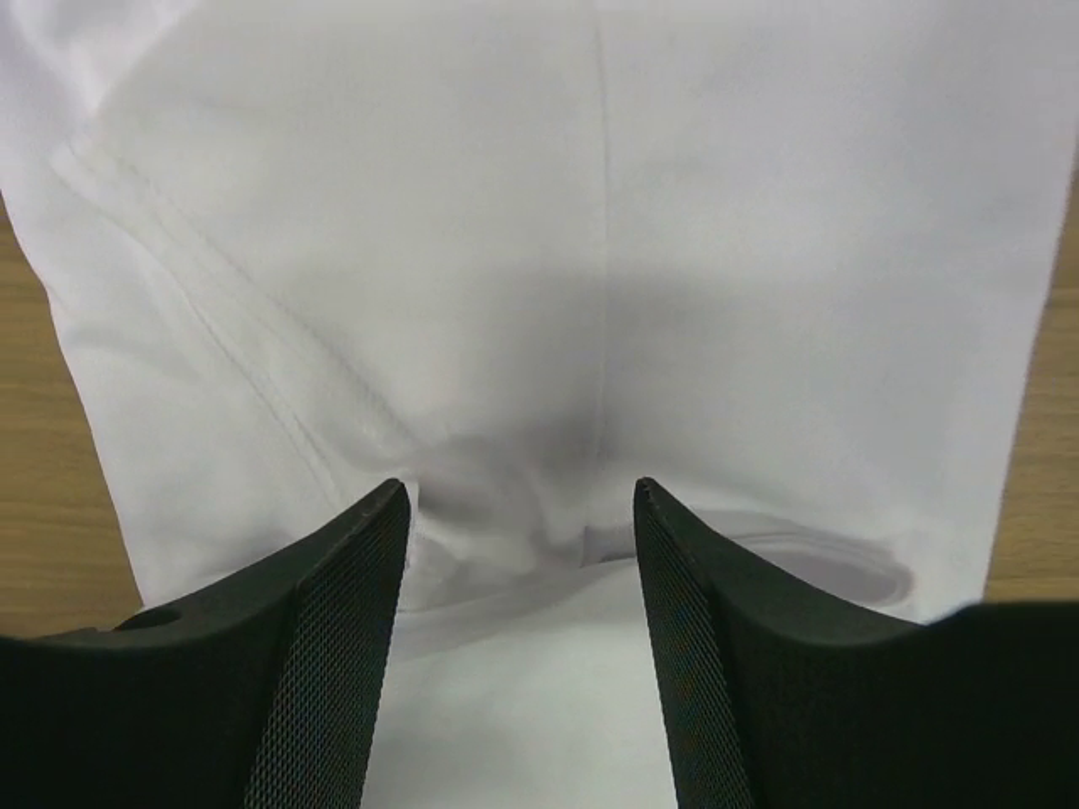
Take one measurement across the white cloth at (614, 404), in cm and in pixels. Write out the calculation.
Actual size ~ 25.5 cm
Endpoints: (85, 404), (1019, 404)
Size in pixels = 1019 - 85 = 934 px
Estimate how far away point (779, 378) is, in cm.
16.2
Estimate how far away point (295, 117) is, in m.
0.157
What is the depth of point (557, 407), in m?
0.174
